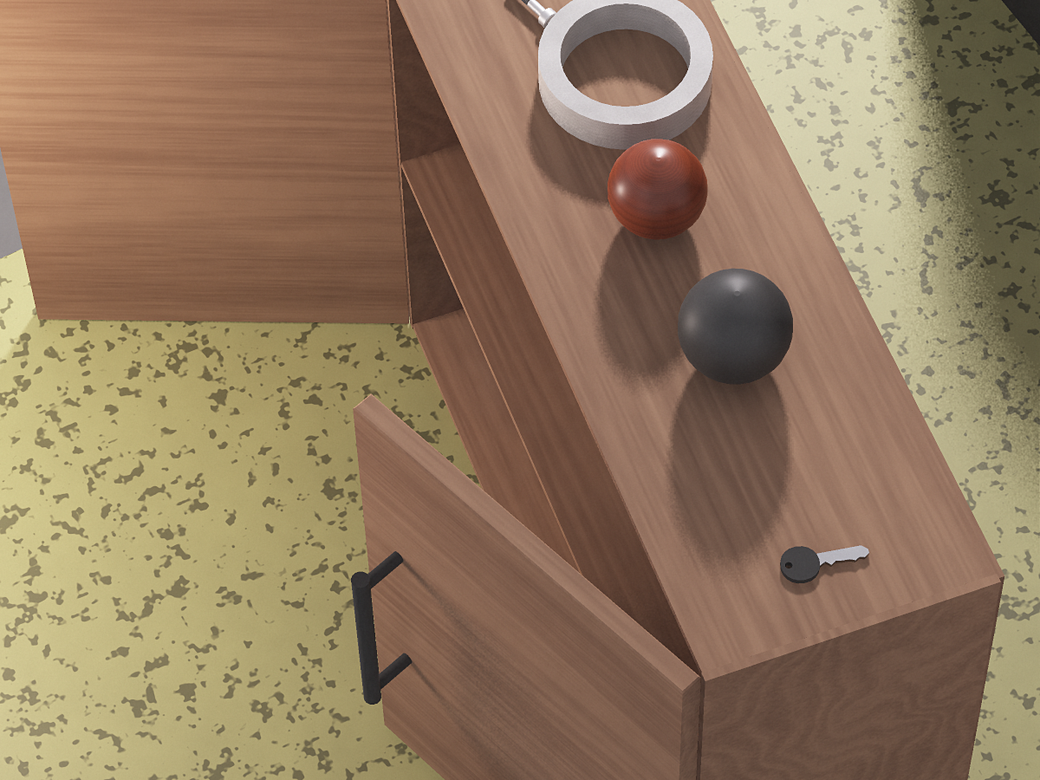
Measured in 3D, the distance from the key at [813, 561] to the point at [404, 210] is 2 feet.
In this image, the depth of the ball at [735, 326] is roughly 7 feet.
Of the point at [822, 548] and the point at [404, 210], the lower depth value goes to the point at [822, 548].
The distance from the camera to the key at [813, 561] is 7 feet.
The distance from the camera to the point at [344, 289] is 8 feet.
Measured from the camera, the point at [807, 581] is 7 feet away.
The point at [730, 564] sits 7 feet from the camera.
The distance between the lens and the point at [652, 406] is 7 feet.
